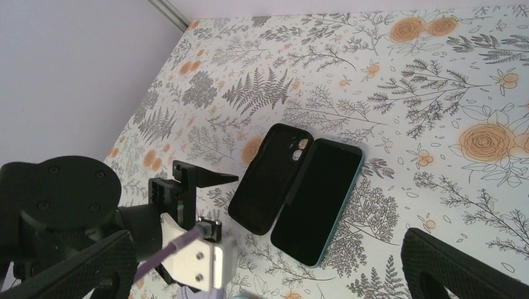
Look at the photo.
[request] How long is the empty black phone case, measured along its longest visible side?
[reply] 6.0 inches
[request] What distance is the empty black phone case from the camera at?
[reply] 14.6 inches
